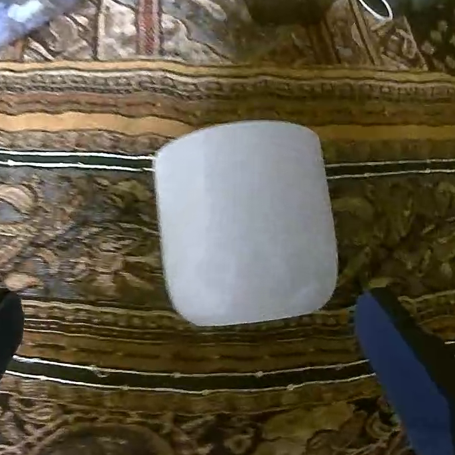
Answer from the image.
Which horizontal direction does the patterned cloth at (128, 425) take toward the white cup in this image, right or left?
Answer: Right.
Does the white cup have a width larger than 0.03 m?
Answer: Yes.
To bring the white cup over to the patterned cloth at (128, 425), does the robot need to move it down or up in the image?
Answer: Down.
